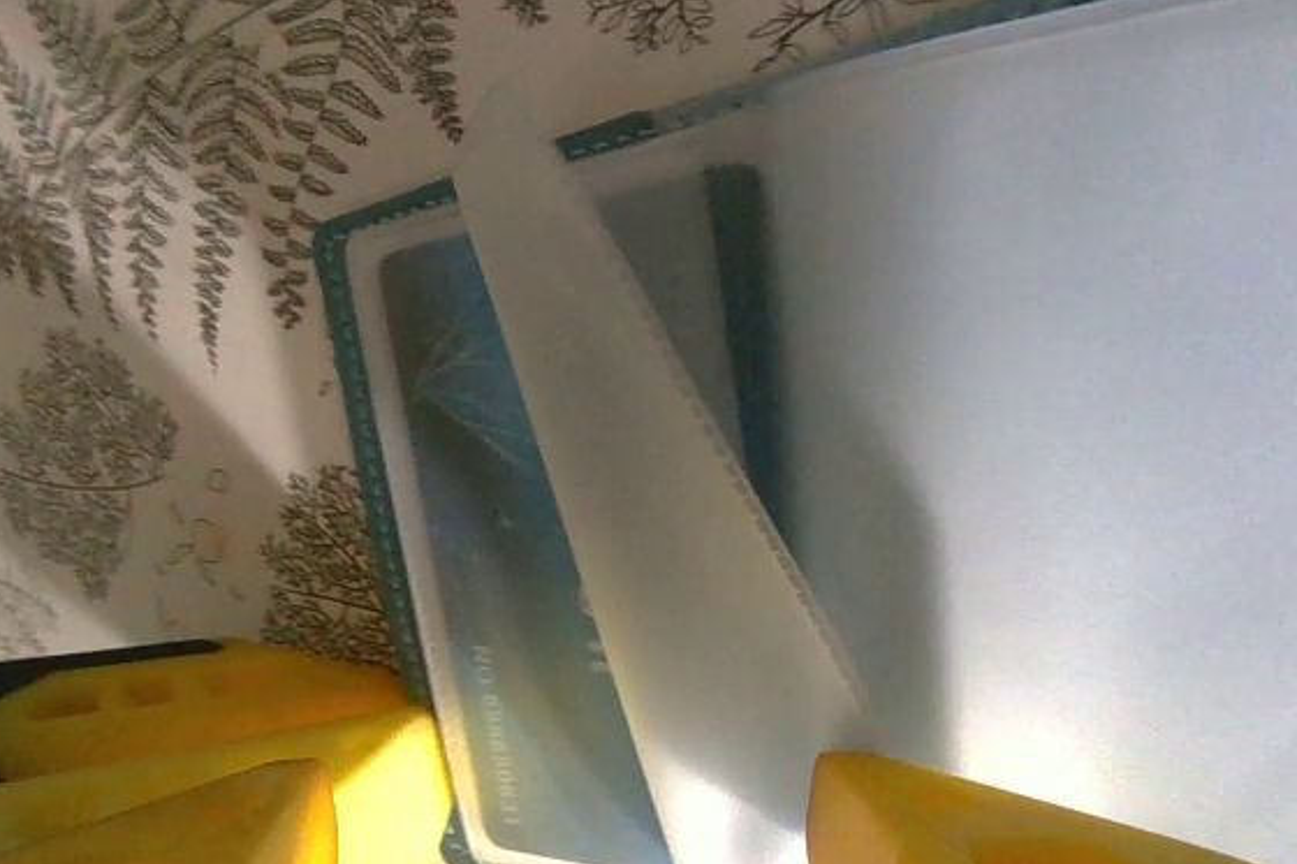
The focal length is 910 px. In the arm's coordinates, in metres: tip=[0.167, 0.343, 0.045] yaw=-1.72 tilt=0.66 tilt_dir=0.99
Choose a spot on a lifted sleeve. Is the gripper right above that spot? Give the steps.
Lifted sleeve: at (649, 508)
Where the gripper would land: (669, 728)
Gap right in the picture ≈ -0.003 m
Gap up in the picture ≈ 0.028 m
Picture right, in the arm's axes = (cos(yaw), sin(yaw)) = (cos(-1.72), sin(-1.72)) = (-0.149, -0.989)
Picture up, in the arm's axes = (-sin(yaw), cos(yaw)) = (0.989, -0.149)
Move = gap right * picture right + gap up * picture up = -0.003 * (-0.149, -0.989) + 0.028 * (0.989, -0.149) = (0.028, -0.001) m
New position = tip + move = (0.167, 0.343) + (0.028, -0.001) = (0.195, 0.342) m
Distance to move = sqrt(0.028^2 + (-0.001)^2) = 0.028 m
Lined up (within 0.02 m)? 0.028 >= 0.02, so no
